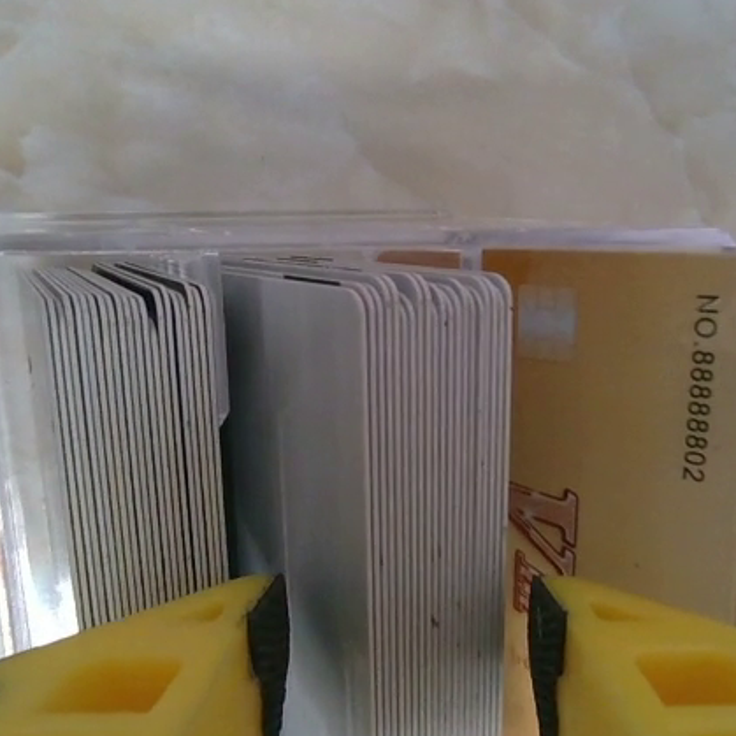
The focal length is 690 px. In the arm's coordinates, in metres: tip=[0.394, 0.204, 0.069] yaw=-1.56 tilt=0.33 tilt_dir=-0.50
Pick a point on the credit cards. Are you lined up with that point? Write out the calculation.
Credit cards: at (373, 482)
Going straight down, the gripper lands at: (410, 609)
Gap right in the image ≈ -0.006 m
Gap up in the image ≈ 0.021 m
Image right, in the arm's axes = (cos(yaw), sin(yaw)) = (cos(-1.56), sin(-1.56)) = (0.011, -1.000)
Image up, in the arm's axes = (-sin(yaw), cos(yaw)) = (1.000, 0.011)
Move = gap right · image right + gap up · image up = -0.006 · (0.011, -1.000) + 0.021 · (1.000, 0.011) = (0.021, 0.006) m
New position = tip + move = (0.394, 0.204) + (0.021, 0.006) = (0.415, 0.210) m
Length of the move = √(0.021² + 0.006²) = 0.022 m
Lined up (within 0.02 m)? 0.022 ≥ 0.02, so no
